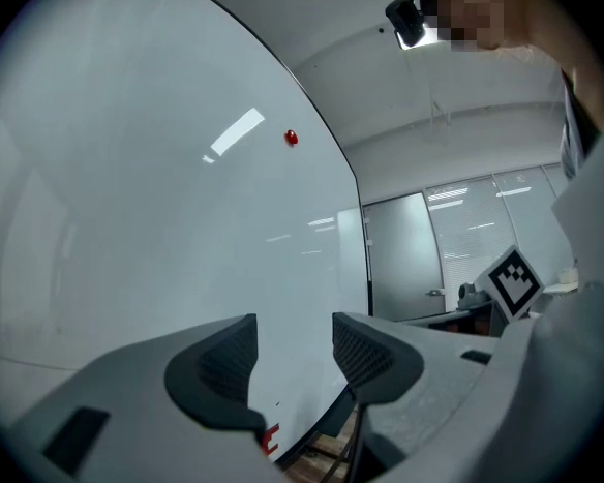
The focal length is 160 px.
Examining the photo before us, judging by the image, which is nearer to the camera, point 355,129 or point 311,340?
point 311,340

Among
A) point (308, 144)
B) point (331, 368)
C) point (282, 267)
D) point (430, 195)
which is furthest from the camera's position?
point (430, 195)

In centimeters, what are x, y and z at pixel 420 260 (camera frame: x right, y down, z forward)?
(145.4, 22.8, 166.1)

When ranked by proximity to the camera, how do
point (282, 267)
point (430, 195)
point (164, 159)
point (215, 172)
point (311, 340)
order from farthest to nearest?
point (430, 195)
point (311, 340)
point (282, 267)
point (215, 172)
point (164, 159)

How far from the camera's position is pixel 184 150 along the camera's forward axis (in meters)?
0.111

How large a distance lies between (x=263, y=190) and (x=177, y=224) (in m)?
0.116

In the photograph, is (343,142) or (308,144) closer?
(308,144)

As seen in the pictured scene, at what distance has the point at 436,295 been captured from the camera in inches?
56.73

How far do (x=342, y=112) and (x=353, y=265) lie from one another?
2.524 meters

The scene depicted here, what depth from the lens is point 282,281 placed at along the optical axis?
0.200 meters

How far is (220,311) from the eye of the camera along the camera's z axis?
0.405ft

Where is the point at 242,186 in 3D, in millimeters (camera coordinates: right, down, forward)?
(-68, -63, 167)

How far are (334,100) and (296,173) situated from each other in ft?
7.947

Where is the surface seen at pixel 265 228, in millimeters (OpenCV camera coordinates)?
(-45, -17, 188)

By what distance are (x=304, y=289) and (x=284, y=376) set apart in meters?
0.130

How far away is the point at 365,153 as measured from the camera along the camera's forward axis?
8.102 feet

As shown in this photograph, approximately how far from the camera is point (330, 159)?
475mm

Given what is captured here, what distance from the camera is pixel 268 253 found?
7.32 inches

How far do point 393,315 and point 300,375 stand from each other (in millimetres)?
1995

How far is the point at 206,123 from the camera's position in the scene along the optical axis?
0.129 metres

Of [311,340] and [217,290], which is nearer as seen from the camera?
[217,290]

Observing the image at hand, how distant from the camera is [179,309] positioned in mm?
95

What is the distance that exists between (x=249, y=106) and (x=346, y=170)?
0.573 metres
